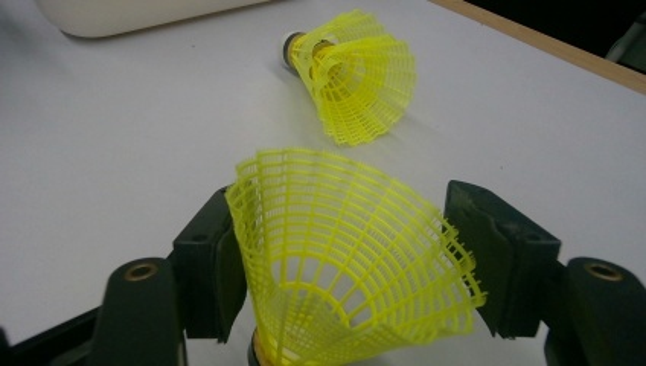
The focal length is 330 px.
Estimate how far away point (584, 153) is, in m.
0.221
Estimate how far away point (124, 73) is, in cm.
23.5
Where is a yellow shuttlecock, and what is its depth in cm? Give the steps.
Location: (352, 64)
Edges: (329, 24), (389, 128)
Span in pixels = sqrt((389 - 329)^2 + (128 - 24)^2) = 120 px
Physical span ≈ 7.4 cm
Distance from the camera = focal length * physical span / span in pixels = 330 * 7.4 / 120 = 20.4 cm
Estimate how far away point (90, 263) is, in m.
0.144
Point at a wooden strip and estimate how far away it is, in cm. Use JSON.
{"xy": [607, 69], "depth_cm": 34.2}
